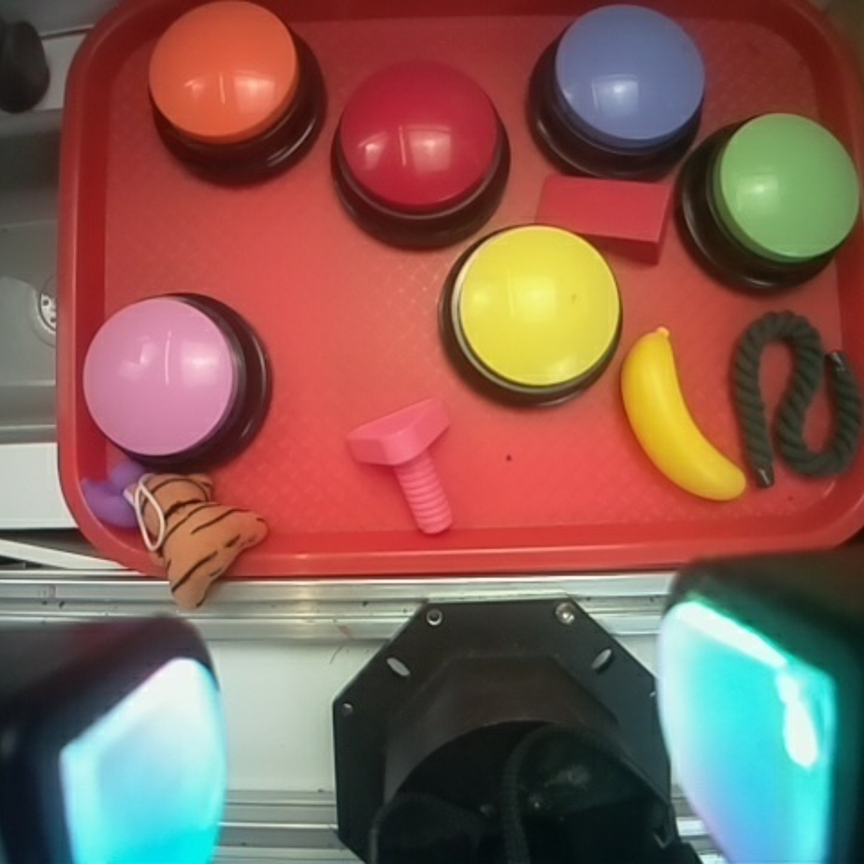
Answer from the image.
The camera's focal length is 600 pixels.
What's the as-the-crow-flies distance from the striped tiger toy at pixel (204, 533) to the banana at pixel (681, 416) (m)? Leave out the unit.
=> 0.226
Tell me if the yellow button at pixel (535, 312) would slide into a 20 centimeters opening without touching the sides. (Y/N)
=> Y
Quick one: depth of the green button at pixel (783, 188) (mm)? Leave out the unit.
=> 261
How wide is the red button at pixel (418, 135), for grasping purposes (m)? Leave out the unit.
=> 0.075
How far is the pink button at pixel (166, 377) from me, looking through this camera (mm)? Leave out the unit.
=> 255
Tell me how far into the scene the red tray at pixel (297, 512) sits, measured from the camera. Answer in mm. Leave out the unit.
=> 291
